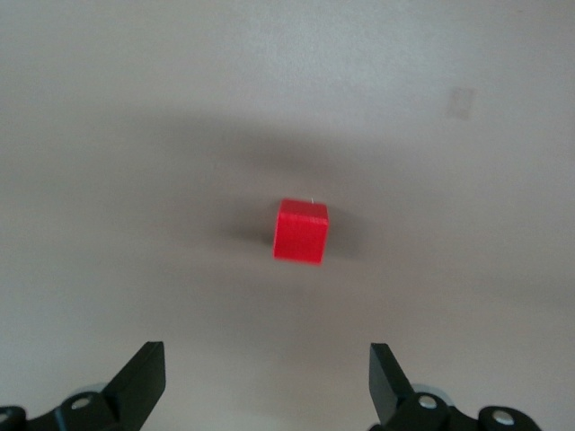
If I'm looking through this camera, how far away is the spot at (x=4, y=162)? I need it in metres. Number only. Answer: 0.370
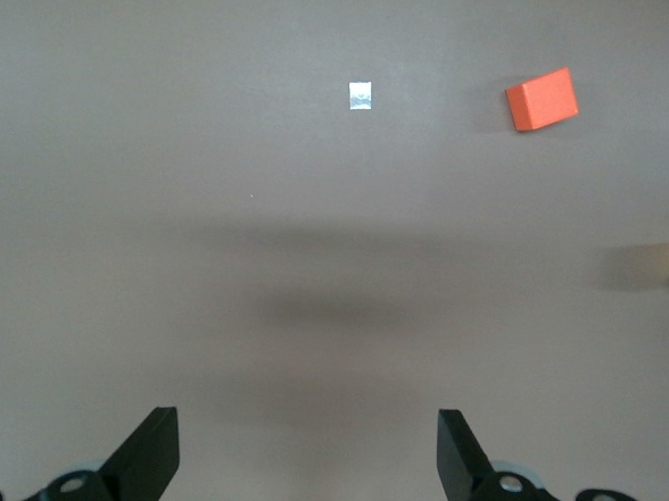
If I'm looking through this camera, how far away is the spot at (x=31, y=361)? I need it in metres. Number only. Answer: 0.595
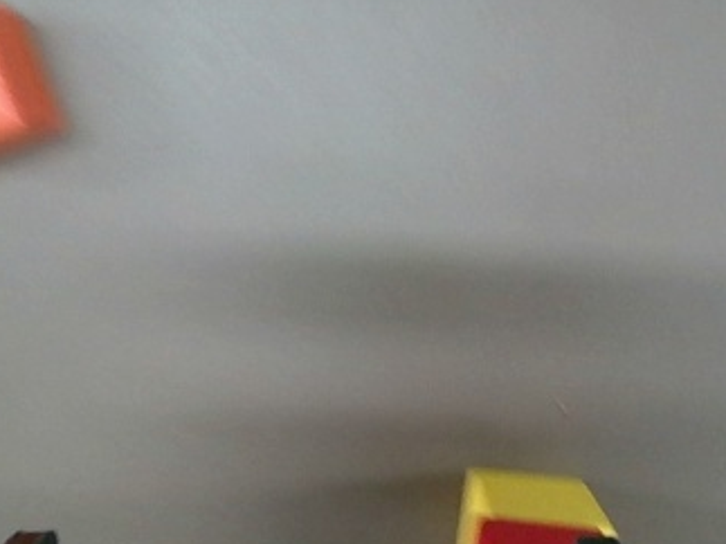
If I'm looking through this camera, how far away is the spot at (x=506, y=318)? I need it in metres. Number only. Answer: 0.370
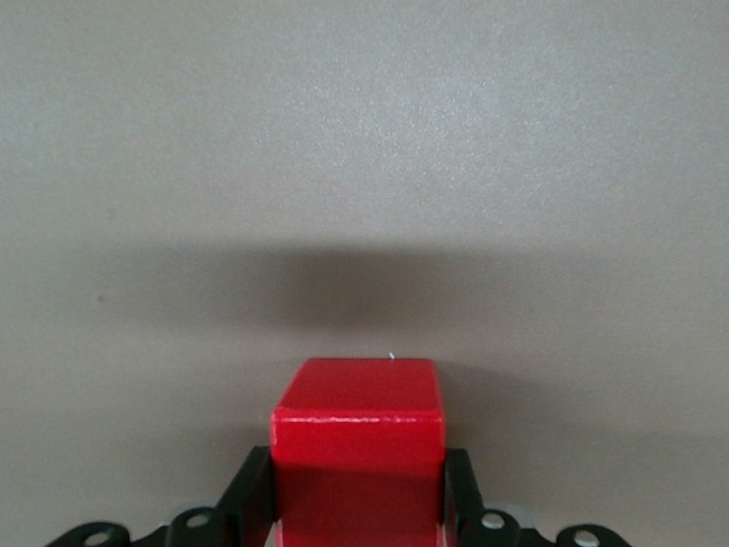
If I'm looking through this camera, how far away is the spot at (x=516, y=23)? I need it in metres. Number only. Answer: 0.161
